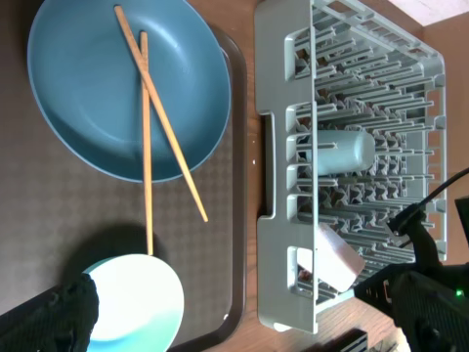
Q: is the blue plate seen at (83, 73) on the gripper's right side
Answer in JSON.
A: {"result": false}
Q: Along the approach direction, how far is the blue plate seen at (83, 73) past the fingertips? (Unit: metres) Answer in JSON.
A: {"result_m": 0.254}
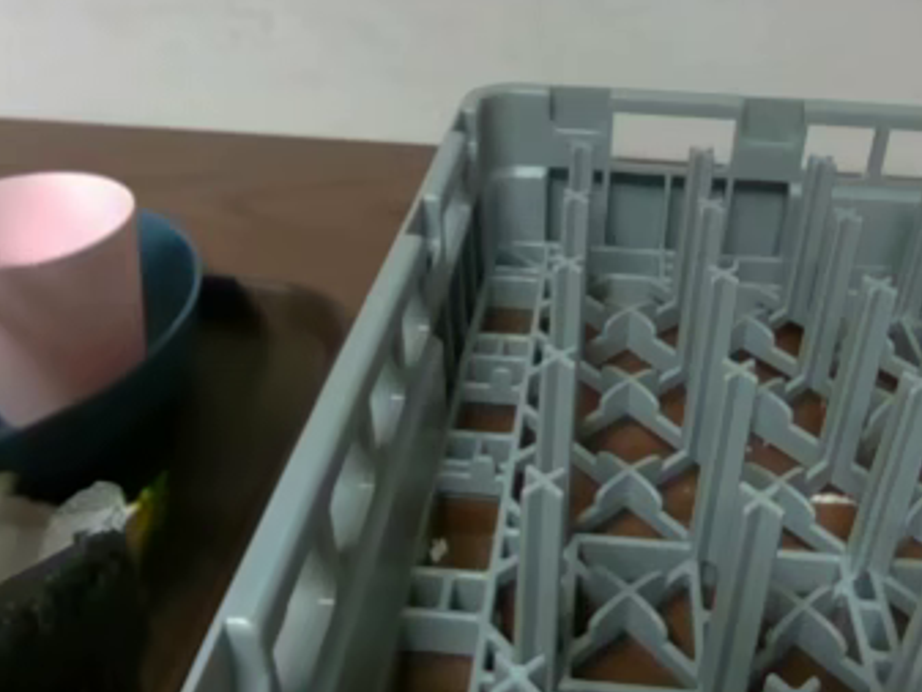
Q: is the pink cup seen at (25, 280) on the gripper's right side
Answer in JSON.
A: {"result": false}
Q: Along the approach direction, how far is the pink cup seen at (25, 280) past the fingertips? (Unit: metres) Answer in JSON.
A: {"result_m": 0.196}
